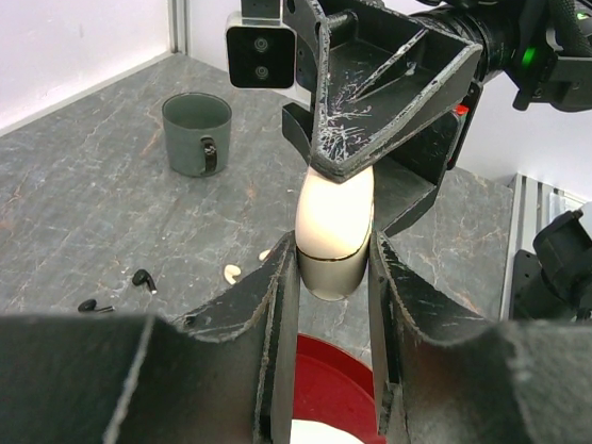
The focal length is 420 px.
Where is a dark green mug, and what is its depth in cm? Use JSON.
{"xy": [197, 134], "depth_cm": 52.6}
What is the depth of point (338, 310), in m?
0.48
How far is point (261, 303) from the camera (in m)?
0.09
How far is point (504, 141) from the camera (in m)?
0.74
